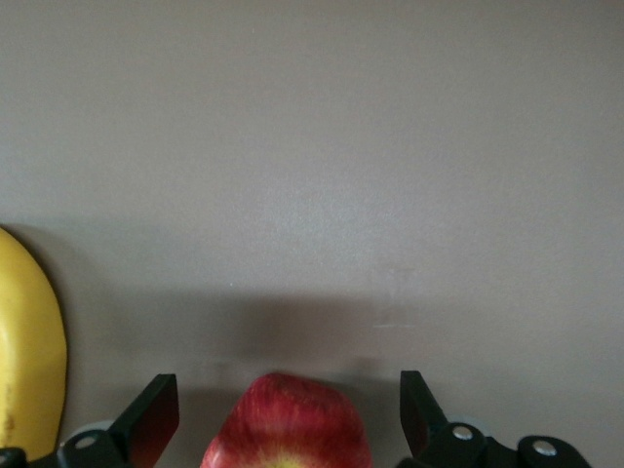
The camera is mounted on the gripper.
Sideways, where's the banana @ column 29, row 362 compared to the fingertips? In mm, please. A rough figure will do.

114 millimetres to the left

How far are you from the apple @ column 288, row 429? Measure from the fingertips. In mm, please. A rough figure will do.

About 25 millimetres

